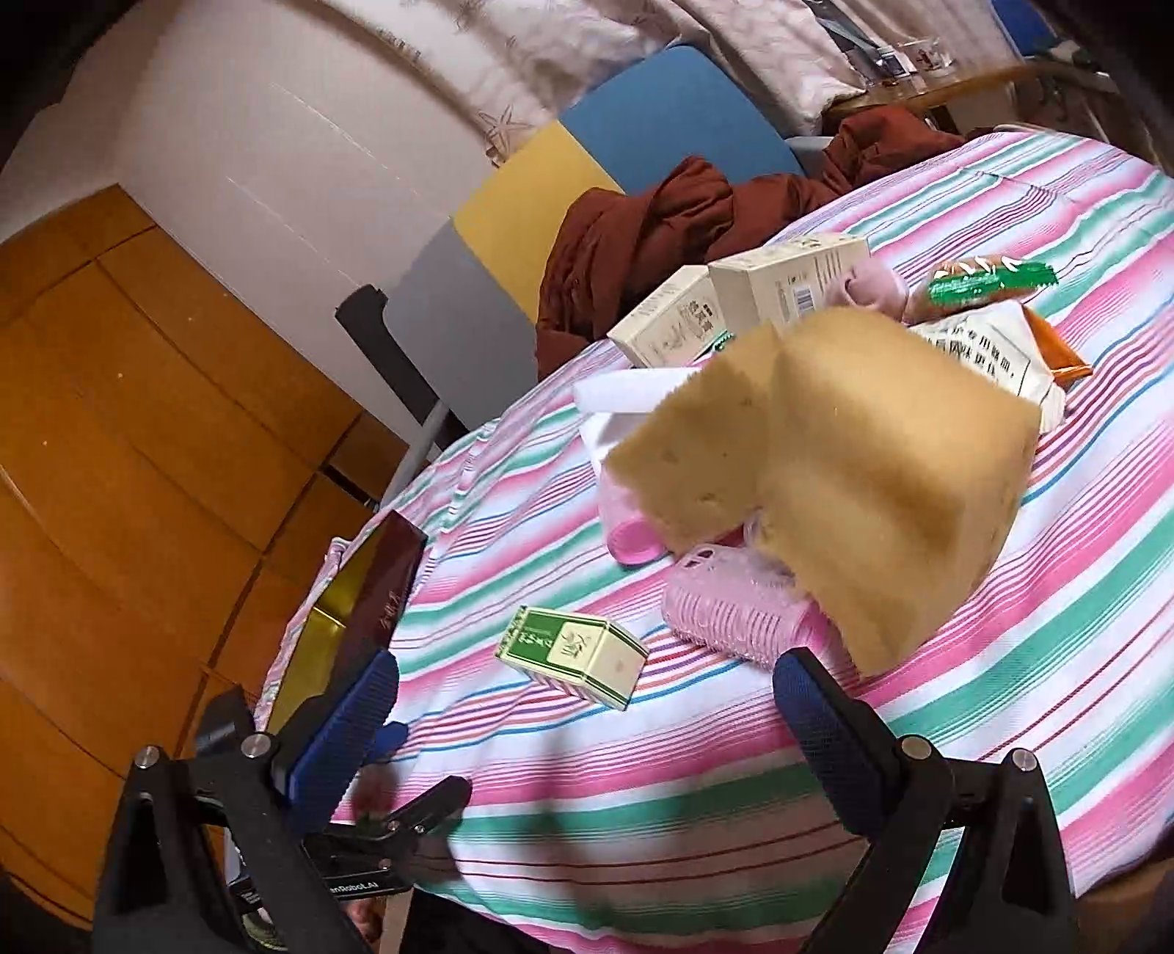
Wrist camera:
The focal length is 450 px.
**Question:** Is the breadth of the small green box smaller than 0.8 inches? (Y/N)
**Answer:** N

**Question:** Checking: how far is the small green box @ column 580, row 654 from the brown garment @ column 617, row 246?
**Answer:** Around 15.4 inches

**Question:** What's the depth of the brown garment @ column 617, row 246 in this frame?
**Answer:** Around 15.5 inches

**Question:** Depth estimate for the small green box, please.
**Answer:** Around 7.0 inches

